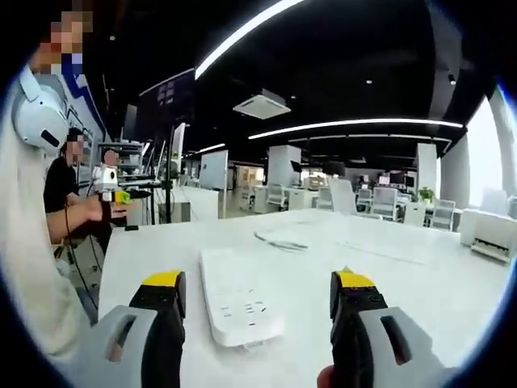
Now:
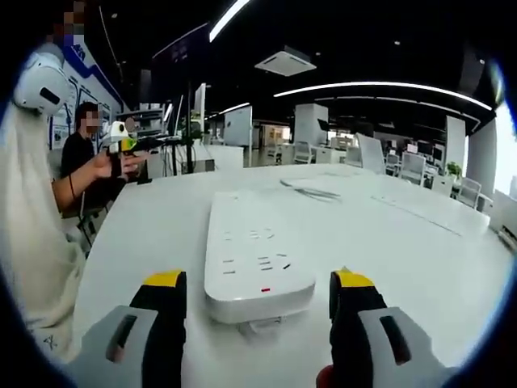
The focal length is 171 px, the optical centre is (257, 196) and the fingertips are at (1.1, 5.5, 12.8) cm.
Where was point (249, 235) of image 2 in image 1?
[235, 289]
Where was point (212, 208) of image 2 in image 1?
[203, 265]
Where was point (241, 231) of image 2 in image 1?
[228, 285]
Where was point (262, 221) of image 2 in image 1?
[243, 275]
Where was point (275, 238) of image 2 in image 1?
[254, 291]
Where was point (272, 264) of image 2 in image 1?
[253, 309]
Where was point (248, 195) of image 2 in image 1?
[228, 250]
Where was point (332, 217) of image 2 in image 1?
[300, 268]
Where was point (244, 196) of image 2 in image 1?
[226, 253]
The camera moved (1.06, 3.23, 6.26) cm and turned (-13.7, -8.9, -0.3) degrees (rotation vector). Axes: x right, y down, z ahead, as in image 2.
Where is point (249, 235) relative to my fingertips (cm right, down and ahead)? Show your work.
Match in image 1: (235, 289)
Lens distortion: too large to triangulate
Depth ≈ 14.4 cm
Right of the camera = (x - centre x) · depth / focal length = (249 - 257) · 14.4 / 171 = -0.7 cm
Down from the camera = (y - centre y) · depth / focal length = (235 - 196) · 14.4 / 171 = 3.3 cm
From the fingertips = (right, down, depth) - fingertips = (-0.7, 3.3, 14.4) - (1.1, 5.5, 12.8) = (-1.8, -2.2, 1.6) cm
Between the fingers? no
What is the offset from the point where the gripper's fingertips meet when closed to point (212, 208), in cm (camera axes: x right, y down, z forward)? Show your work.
Match in image 1: (203, 265)
Lens distortion: too large to triangulate
Depth ≈ 19.9 cm
Right of the camera ≈ -5.4 cm
Down from the camera ≈ 1.4 cm
From the fingertips = (right, down, depth) - fingertips = (-5.4, 1.4, 19.9) - (1.1, 5.5, 12.8) = (-6.5, -4.1, 7.1) cm
Between the fingers? no
